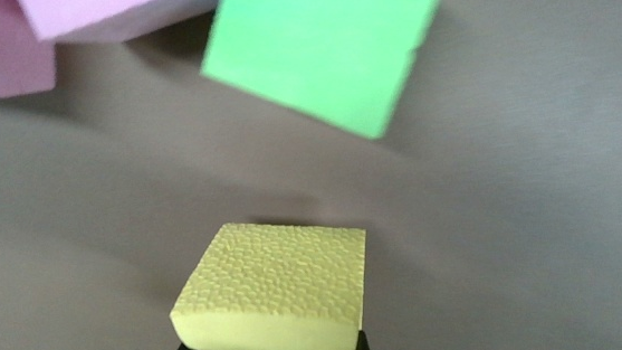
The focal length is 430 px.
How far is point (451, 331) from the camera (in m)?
0.229
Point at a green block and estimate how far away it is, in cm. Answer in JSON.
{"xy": [326, 11], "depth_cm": 12.6}
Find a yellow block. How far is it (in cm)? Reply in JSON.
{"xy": [269, 305], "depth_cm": 13.3}
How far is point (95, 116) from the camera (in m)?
0.199
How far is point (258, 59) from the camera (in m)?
0.131
